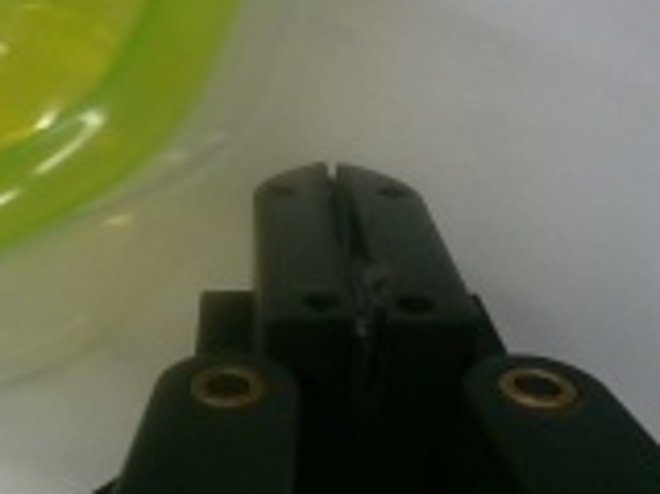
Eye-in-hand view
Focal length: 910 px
Looking at this photo, what's the depth of the point at (413,159)? Answer: I'd say 0.145 meters.
Nearer to camera: the point at (558,276), or the point at (284,205)? Answer: The nearer one is the point at (284,205).
From the camera, how far is the point at (126,197)? Answer: 0.127 meters from the camera.
How far away does the point at (641,101) sit from the point where this was shot? Answer: The camera is 0.152 meters from the point at (641,101).
How far off is the point at (184,97) from whoever took this picture? Answer: Close to 0.133 meters.
How far is the point at (512,222) from me, looking through this camera? Answer: Looks like 0.141 meters.
What distance separates the point at (641,101) from the point at (126,197)? Answer: Estimated: 0.085 meters.
